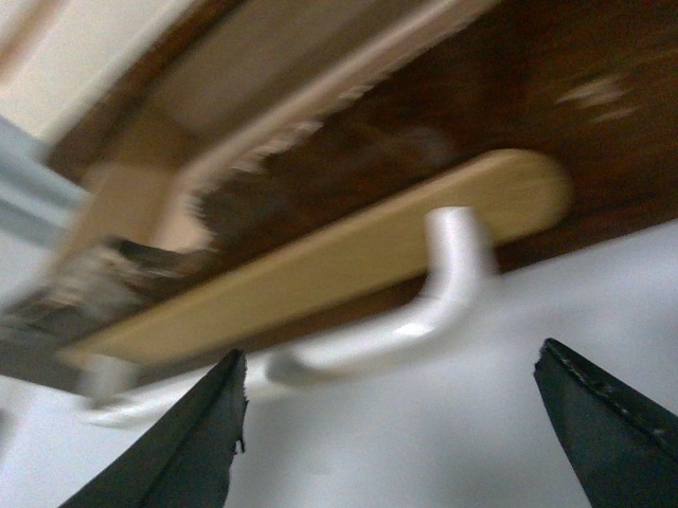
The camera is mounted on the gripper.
For the arm to point straight at the handle at <424, 316>, its up/down shift in the gripper's own frame is 0.3 cm up.
Measured left/right from the fingertips, the handle at <424, 316> sits 1.4 cm right.
